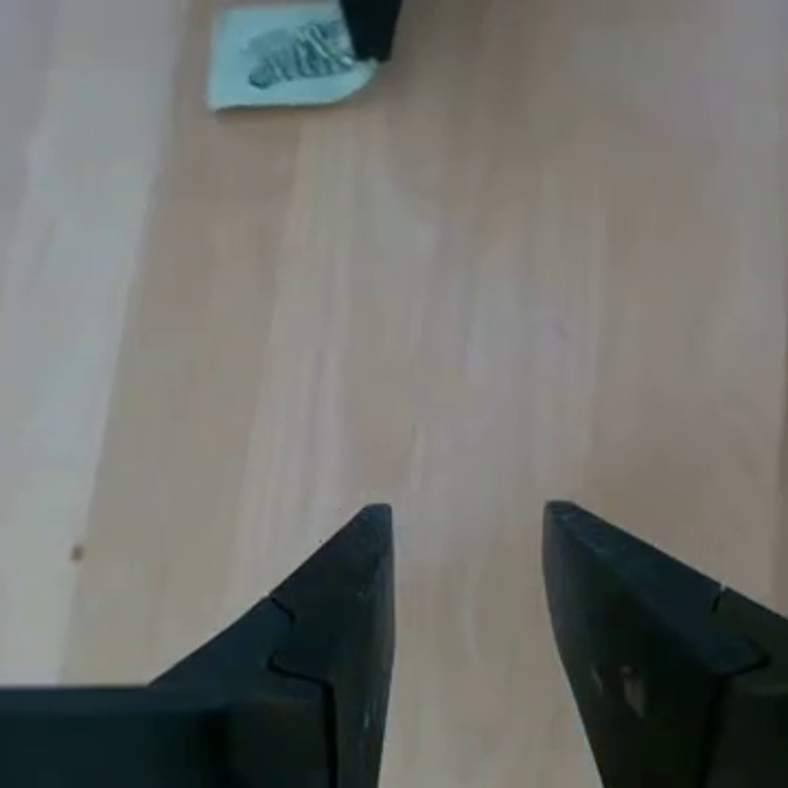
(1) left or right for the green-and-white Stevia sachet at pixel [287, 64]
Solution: left
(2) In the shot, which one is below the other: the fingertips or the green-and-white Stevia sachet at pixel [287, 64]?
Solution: the fingertips
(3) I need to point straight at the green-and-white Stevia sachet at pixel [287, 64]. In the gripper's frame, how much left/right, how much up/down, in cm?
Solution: 4.4 to the left and 7.9 up
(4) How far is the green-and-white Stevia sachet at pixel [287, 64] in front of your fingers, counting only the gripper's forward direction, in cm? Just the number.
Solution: 14.2
